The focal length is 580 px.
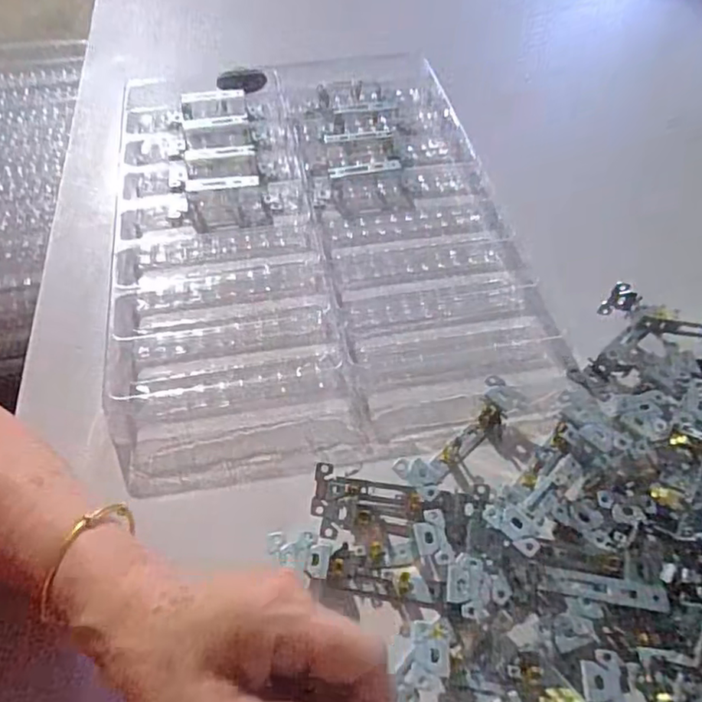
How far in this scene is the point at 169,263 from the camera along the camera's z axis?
51.4cm

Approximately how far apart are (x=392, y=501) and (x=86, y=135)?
52.9 cm

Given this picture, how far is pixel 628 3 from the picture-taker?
2.794 feet

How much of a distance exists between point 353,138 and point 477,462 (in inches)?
14.60

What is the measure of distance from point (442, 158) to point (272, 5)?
74.4 cm

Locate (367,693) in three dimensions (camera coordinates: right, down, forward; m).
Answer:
(0.006, 0.137, 0.234)

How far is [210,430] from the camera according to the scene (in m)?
0.414

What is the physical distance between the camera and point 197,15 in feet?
4.024

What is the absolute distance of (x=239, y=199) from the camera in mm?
558

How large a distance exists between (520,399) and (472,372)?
0.049 meters

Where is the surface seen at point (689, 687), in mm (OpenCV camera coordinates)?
(171, 171, 307)

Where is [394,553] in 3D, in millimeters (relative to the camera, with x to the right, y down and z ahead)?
(26, 125, 364)

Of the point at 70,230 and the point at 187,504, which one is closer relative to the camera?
the point at 187,504

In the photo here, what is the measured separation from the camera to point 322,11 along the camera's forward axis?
114.6cm

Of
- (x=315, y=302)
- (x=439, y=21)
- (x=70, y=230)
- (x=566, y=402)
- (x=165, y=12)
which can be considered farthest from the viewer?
(x=165, y=12)

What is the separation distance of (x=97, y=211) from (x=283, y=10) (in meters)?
0.812

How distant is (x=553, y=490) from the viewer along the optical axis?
14.57 inches

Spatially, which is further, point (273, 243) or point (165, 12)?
point (165, 12)

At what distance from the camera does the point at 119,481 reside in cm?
38.4

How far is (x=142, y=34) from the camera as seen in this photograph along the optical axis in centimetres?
138.0

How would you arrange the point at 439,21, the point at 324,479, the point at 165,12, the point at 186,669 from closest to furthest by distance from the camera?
the point at 186,669, the point at 324,479, the point at 439,21, the point at 165,12
